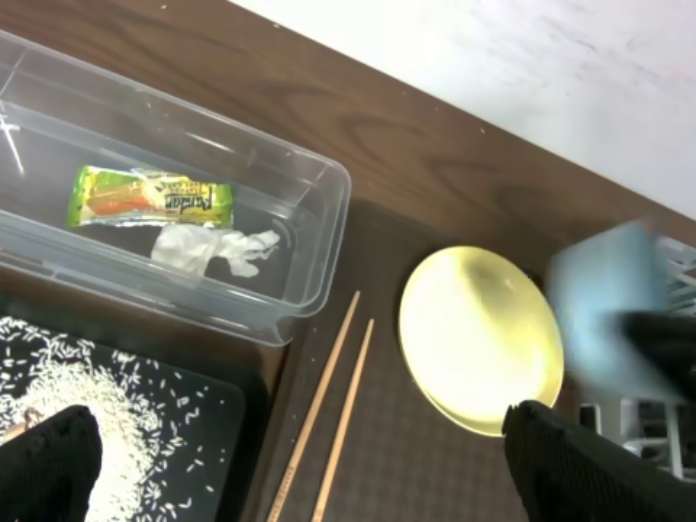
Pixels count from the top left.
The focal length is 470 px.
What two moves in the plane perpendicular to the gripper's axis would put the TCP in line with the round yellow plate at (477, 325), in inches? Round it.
The sideways and vertical offset from the gripper's axis to the round yellow plate at (477, 325) is 7 inches to the right and 8 inches down.
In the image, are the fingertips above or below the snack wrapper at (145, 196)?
The fingertips appear below the snack wrapper at (145, 196) in the image.
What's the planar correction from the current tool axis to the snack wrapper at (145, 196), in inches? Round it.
The sideways and vertical offset from the gripper's axis to the snack wrapper at (145, 196) is 5 inches to the left and 2 inches down.
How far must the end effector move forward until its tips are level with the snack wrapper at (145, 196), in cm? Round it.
Roughly 32 centimetres ahead of the tips.
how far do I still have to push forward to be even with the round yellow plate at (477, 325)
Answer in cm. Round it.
Around 33 centimetres to go.
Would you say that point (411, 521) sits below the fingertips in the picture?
Yes.
